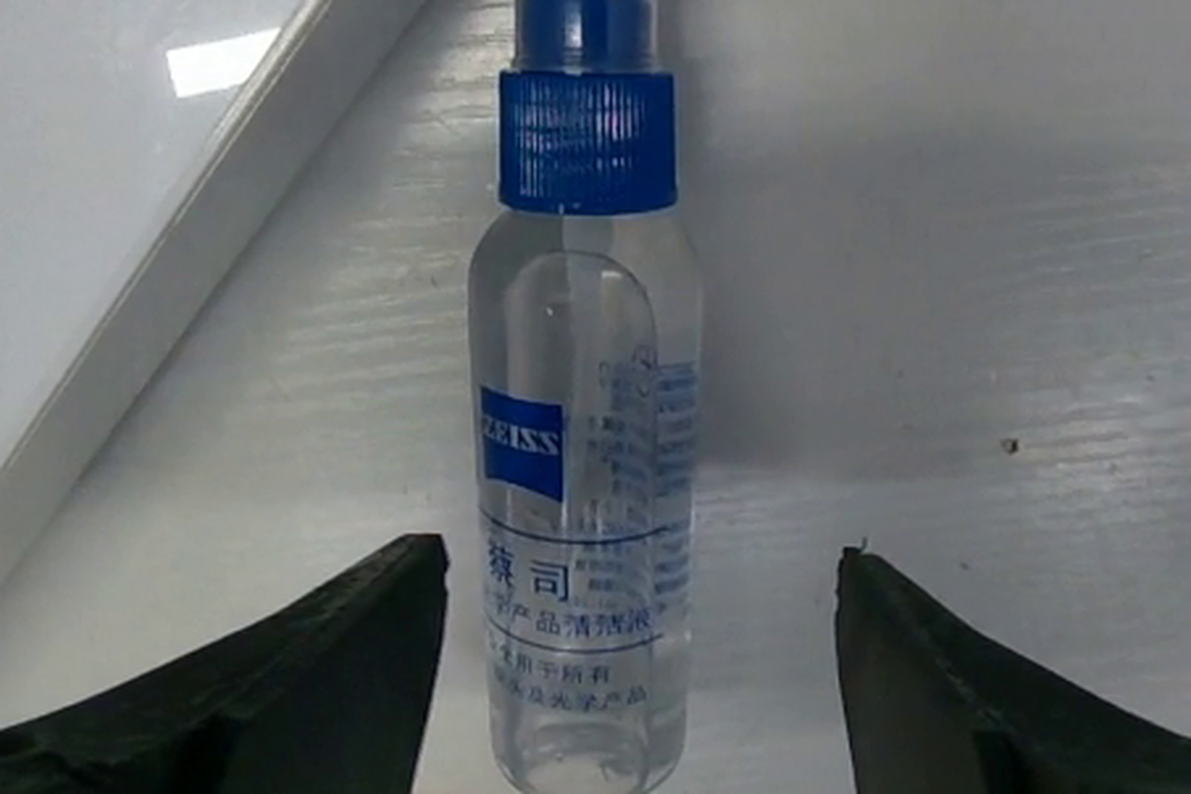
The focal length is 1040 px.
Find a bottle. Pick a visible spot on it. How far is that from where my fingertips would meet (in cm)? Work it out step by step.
Where the fingertips would meet: pixel (633, 566), depth ≈ 14.9 cm
Bottle: pixel (584, 272), depth ≈ 12.8 cm
Ahead = object depth - fingertip depth = 12.8 - 14.9 = -2.1 cm
Right of the fingertips ≈ -0.5 cm
Down from the fingertips ≈ -3.9 cm
Straight-line distance = √(ahead² + right² + down²) = √((-2.1)² + (-0.5)² + (-3.9)²) = 4.5 cm
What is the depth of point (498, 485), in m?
0.140
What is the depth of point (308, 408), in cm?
16.5
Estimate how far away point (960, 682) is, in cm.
9.2
